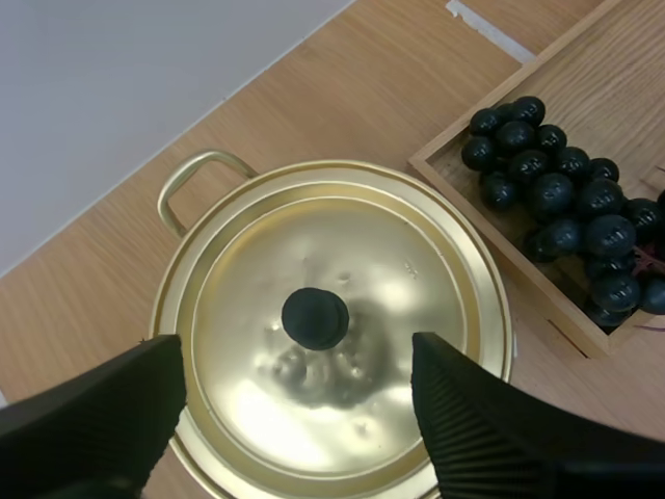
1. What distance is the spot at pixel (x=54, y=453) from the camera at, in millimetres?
65
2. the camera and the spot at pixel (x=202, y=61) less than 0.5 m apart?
yes
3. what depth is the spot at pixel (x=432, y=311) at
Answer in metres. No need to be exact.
0.19
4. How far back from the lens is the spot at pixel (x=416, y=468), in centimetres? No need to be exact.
17
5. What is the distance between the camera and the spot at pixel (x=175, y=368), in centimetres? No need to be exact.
11
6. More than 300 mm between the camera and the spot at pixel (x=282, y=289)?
no
